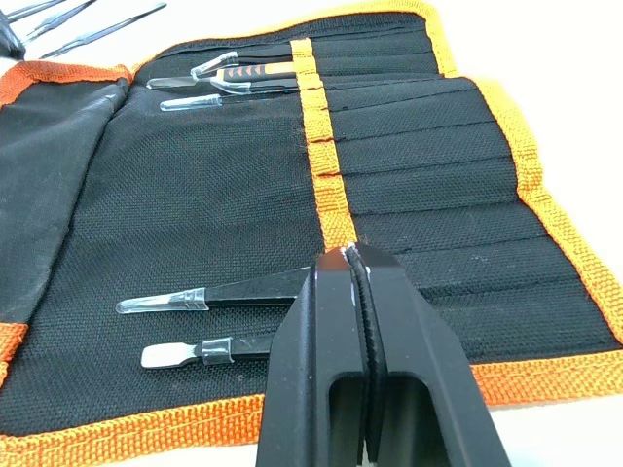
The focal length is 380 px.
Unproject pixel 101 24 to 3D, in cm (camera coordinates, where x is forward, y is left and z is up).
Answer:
(26.4, 14.8, 14.6)

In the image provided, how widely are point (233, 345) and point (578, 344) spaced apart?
8.4 centimetres

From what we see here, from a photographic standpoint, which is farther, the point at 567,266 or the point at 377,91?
the point at 377,91

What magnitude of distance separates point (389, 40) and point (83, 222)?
0.166 meters

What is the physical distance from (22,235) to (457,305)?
138mm

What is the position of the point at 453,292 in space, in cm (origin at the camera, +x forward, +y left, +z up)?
(10.0, -3.7, -1.6)

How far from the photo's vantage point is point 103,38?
0.246 m

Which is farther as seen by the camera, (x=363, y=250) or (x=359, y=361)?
(x=363, y=250)

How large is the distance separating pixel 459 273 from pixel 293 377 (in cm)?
6.3

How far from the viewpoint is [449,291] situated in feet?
0.330

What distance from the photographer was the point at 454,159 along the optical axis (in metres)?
0.127

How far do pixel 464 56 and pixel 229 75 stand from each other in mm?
115

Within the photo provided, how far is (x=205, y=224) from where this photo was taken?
126mm

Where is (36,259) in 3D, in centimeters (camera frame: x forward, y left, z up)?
(12.0, 8.8, -0.9)

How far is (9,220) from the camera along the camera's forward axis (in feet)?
0.426

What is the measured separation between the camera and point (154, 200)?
0.434 ft

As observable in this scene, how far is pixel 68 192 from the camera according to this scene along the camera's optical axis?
13.7cm

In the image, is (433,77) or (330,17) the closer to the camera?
(433,77)

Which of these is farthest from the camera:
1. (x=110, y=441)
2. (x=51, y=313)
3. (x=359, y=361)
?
(x=51, y=313)

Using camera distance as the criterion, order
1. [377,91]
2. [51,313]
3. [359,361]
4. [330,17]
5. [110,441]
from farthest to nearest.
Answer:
[330,17], [377,91], [51,313], [110,441], [359,361]

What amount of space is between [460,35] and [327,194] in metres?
0.139

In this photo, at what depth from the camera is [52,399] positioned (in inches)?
3.60

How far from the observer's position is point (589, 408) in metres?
0.083
